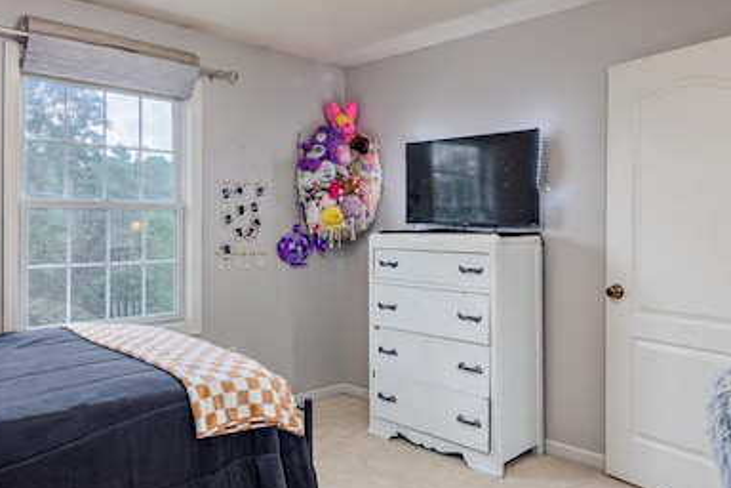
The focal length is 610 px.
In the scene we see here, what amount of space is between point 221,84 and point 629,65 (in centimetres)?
228

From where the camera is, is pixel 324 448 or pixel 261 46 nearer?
pixel 324 448

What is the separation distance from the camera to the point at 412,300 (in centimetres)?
353

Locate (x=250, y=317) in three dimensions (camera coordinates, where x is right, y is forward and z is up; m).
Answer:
(-0.77, 3.98, -0.49)

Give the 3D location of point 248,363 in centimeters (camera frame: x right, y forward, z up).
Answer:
(-45, 227, -45)

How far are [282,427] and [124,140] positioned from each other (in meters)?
2.10

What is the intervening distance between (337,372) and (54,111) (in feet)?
8.58

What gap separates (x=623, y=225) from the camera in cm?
314

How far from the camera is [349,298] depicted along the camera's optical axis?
15.0 feet

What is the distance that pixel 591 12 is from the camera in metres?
3.44

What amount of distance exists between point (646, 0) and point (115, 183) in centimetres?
289

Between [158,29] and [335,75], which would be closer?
[158,29]

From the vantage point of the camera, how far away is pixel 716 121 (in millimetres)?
2845

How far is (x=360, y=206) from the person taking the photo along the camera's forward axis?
4.19 metres

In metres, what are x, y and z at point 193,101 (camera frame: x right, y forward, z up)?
(-1.05, 3.70, 0.85)

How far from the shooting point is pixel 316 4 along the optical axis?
3.36 m

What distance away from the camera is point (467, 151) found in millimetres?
3735

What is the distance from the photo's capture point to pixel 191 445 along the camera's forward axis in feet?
6.30

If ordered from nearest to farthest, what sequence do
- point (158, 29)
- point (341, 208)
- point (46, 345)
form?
1. point (46, 345)
2. point (158, 29)
3. point (341, 208)

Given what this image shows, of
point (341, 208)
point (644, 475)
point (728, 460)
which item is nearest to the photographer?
point (728, 460)

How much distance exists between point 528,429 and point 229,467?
193 centimetres

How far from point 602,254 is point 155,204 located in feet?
8.14

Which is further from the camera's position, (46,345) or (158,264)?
(158,264)
